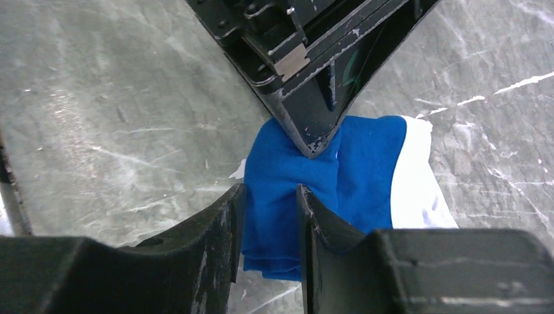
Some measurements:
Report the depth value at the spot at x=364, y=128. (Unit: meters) 0.166m
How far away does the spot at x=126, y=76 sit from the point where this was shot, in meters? 0.157m
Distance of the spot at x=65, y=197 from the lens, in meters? 0.146m
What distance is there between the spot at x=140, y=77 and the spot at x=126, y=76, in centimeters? 0.7cm
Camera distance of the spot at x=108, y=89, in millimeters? 154mm
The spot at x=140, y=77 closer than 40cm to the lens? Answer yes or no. yes
